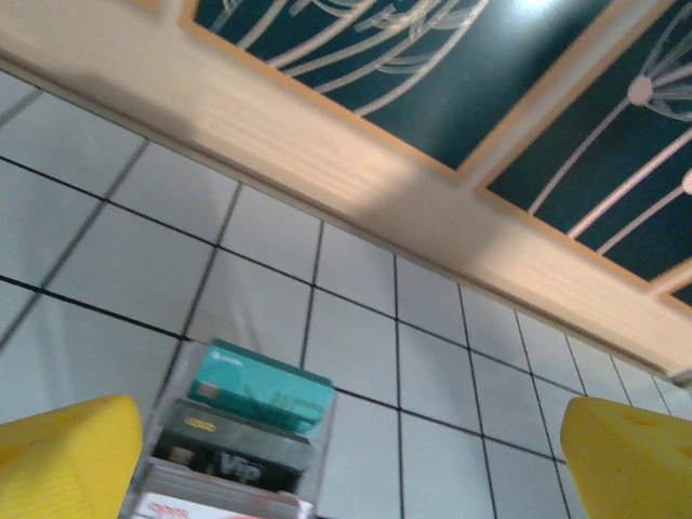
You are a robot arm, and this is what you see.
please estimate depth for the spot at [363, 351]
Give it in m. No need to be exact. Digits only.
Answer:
0.41
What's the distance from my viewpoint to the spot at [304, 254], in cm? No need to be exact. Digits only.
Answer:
44
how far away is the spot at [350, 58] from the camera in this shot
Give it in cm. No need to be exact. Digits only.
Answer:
40
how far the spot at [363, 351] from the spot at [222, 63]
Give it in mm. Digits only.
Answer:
309
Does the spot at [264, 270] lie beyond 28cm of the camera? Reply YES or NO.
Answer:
YES
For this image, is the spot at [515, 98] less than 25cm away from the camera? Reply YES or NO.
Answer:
NO
